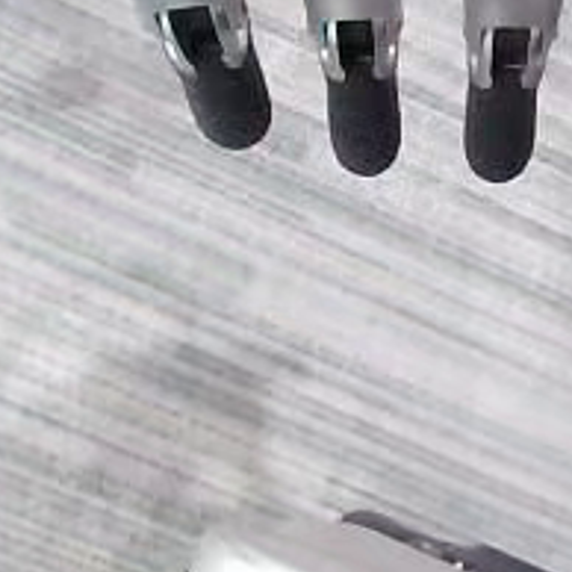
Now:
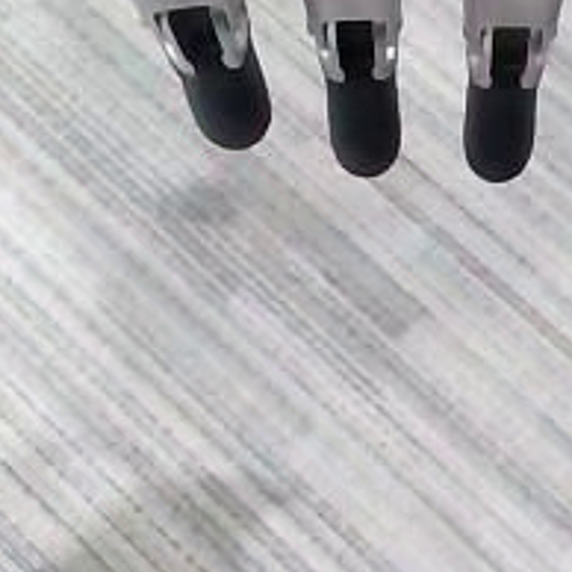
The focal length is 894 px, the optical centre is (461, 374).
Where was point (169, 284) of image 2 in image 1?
[68, 181]
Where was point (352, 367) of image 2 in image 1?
[269, 203]
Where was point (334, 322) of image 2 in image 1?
[237, 166]
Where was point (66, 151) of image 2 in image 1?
out of view
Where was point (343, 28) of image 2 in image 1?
on the gripper
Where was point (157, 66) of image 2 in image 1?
out of view
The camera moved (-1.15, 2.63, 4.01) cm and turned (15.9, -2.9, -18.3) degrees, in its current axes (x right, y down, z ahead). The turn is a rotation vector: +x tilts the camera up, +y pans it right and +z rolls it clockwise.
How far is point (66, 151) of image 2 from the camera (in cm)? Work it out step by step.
Same point in image 1: out of view, so can't triangulate
Depth by eye: about 55.5 cm
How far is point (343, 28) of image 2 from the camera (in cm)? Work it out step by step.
Same point in image 1: it moves with the camera, so can't triangulate
Depth by eye: about 16.2 cm
